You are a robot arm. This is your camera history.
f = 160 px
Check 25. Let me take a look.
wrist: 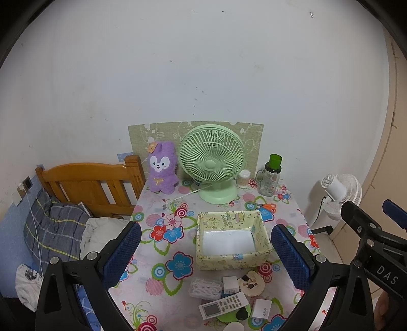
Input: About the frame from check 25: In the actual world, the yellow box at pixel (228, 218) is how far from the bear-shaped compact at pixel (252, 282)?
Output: 219 mm
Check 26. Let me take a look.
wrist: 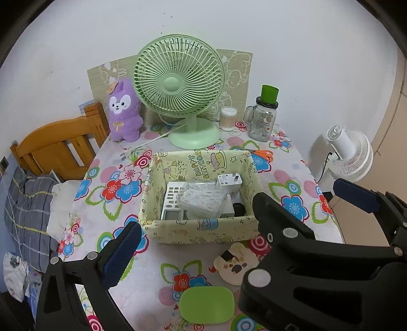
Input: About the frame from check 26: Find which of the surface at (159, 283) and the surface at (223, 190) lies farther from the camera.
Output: the surface at (223, 190)
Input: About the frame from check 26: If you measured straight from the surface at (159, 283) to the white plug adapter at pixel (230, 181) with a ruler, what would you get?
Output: 240 mm
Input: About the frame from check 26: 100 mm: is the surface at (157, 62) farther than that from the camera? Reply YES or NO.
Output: YES
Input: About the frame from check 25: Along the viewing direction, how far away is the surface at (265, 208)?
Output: 621 mm
